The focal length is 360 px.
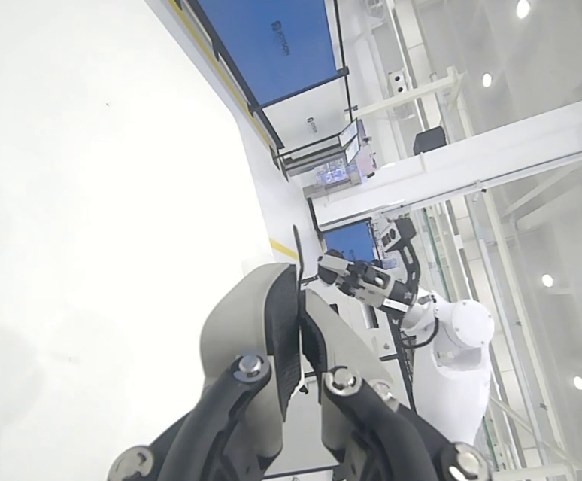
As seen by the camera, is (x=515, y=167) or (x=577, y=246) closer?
(x=515, y=167)

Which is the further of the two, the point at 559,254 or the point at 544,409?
the point at 544,409

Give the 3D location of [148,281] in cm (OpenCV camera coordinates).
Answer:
(-13.1, 3.9, 31.1)

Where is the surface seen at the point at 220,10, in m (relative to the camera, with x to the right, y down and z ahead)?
(-0.447, -1.448, 2.389)

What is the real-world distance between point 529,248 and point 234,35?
13.172ft

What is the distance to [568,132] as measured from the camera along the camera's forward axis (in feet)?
8.953

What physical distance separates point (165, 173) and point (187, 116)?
5.81 inches

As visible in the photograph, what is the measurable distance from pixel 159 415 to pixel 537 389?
18.323ft

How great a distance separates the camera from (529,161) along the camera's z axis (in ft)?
9.480

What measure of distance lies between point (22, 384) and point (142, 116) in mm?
306

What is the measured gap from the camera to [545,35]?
10.794 ft

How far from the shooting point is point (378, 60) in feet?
16.282

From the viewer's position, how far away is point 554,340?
155.46 inches

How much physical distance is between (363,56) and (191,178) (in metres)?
5.209

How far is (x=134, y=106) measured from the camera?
15.14 inches

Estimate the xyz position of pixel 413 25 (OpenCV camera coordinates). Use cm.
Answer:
(171.1, -295.6, 514.8)

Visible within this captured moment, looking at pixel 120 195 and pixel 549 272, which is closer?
pixel 120 195

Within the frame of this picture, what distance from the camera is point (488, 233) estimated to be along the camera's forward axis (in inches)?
188.26

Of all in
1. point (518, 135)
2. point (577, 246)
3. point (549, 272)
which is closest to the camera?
point (518, 135)

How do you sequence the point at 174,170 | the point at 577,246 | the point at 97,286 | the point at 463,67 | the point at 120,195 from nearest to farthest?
1. the point at 97,286
2. the point at 120,195
3. the point at 174,170
4. the point at 577,246
5. the point at 463,67

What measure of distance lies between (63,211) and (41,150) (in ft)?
0.138

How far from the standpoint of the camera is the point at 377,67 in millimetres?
4966

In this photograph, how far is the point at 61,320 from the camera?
212mm
